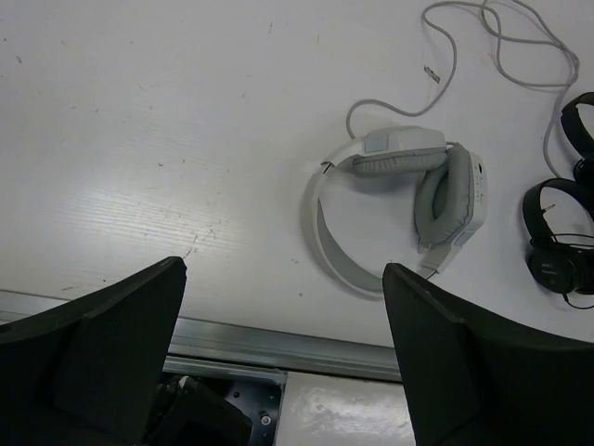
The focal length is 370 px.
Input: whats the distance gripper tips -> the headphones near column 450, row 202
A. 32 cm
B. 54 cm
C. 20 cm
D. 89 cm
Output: A. 32 cm
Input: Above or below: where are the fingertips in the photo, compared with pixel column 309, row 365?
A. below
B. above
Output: B. above
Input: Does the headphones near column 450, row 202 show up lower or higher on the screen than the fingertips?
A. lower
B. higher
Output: B. higher
